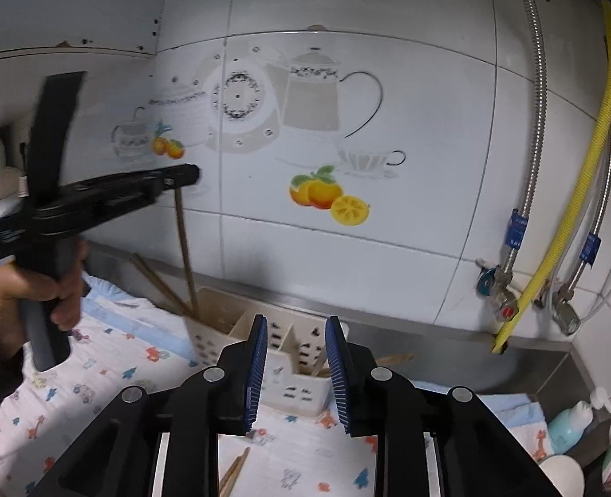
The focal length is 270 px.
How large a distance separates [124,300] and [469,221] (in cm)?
59.4

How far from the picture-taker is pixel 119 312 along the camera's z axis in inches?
17.77

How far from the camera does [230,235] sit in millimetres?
383

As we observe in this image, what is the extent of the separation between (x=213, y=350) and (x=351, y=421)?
0.279 meters

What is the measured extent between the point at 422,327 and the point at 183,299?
1.249ft

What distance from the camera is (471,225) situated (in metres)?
0.293

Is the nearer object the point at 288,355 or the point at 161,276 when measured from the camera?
the point at 288,355

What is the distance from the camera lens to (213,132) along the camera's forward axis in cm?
32.3

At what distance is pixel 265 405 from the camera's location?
0.331 meters

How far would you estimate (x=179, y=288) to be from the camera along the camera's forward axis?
1.367ft

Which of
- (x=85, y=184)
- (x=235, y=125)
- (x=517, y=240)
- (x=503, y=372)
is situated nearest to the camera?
(x=85, y=184)

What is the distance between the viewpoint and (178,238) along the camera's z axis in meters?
0.411

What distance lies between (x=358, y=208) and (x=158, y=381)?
38.2 cm

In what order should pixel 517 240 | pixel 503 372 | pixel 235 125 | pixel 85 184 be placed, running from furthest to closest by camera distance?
pixel 503 372 → pixel 235 125 → pixel 517 240 → pixel 85 184

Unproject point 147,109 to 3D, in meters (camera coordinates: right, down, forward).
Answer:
(-0.236, -0.214, 0.325)

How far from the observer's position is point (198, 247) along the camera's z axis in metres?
0.407

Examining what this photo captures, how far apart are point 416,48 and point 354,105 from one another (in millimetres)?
105

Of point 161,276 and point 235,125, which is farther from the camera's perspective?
point 161,276

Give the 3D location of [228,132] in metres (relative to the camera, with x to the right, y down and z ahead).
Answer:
(-0.097, -0.150, 0.319)

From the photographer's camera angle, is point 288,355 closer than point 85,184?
No

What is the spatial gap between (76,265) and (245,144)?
0.798 ft

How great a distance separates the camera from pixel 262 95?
290 millimetres

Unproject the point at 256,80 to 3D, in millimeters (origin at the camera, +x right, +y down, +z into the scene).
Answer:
(-57, -203, 282)
